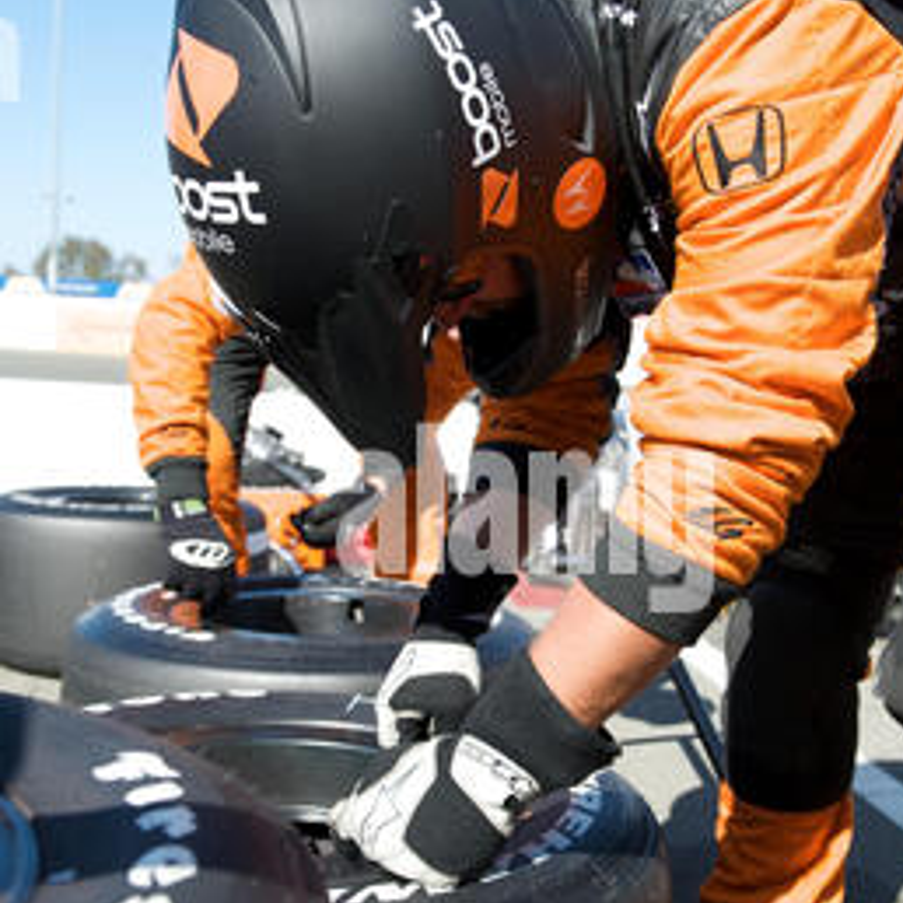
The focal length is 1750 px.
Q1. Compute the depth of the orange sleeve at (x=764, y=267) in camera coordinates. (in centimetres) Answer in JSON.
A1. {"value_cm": 95.5}

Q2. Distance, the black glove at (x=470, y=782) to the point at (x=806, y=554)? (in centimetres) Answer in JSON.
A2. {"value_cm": 45.5}

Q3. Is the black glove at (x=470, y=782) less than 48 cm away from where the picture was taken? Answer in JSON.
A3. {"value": false}

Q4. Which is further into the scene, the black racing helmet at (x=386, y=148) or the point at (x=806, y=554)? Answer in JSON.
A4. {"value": "point at (x=806, y=554)"}

